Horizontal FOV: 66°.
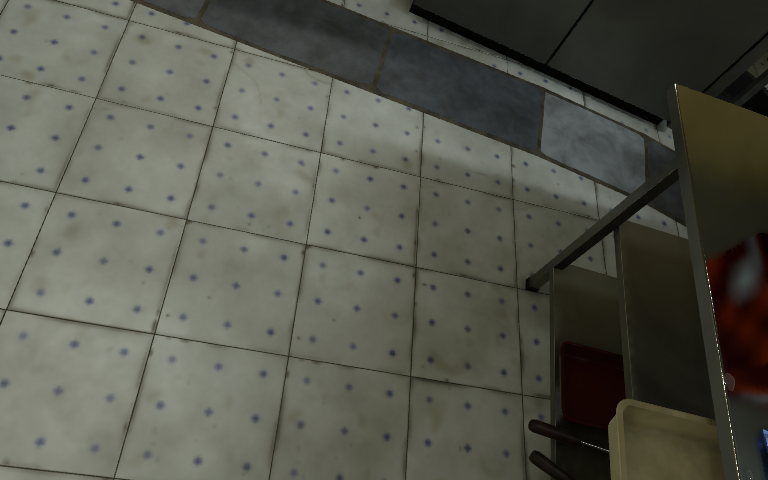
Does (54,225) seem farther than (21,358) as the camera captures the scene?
Yes

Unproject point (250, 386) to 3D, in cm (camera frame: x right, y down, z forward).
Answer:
(-32.7, 35.8, 145.7)

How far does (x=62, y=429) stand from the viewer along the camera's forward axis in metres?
1.297

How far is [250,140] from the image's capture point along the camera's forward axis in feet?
5.893

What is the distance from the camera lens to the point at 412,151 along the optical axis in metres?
1.964

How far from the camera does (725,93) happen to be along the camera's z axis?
2658mm

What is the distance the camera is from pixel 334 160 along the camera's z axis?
1.854 m

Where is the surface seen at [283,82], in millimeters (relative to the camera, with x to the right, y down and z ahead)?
(-327, -513, 1941)

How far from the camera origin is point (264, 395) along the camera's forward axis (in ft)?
4.779

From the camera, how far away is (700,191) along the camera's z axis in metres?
1.057

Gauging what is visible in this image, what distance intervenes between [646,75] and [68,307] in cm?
201.1

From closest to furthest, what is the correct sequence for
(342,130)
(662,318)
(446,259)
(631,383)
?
1. (631,383)
2. (662,318)
3. (446,259)
4. (342,130)

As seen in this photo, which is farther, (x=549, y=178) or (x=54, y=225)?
(x=549, y=178)

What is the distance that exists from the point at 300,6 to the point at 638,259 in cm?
144.0

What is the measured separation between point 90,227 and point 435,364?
97.3 centimetres

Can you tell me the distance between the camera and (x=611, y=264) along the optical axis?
1.987 metres

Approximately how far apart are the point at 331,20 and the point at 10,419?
158.0cm

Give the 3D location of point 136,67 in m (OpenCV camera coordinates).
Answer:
(-0.748, -0.521, 1.799)

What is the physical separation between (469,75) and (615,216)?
0.970 meters

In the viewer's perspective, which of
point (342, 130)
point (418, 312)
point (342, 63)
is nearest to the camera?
point (418, 312)

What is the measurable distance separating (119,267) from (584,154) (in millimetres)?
1618

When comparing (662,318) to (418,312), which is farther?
(418,312)

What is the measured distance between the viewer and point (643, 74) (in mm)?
2166
